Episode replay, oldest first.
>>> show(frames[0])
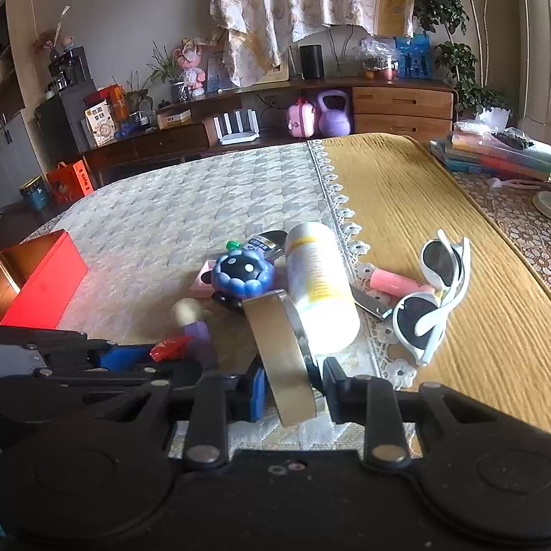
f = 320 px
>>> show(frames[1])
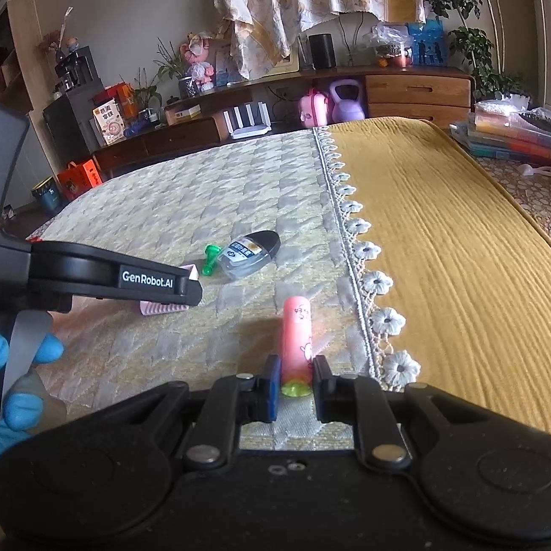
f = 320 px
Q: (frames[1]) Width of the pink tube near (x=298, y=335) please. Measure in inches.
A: 0.6 in
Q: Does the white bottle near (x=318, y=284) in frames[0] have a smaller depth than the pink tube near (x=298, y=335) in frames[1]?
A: no
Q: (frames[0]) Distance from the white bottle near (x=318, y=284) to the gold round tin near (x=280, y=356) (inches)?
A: 3.6 in
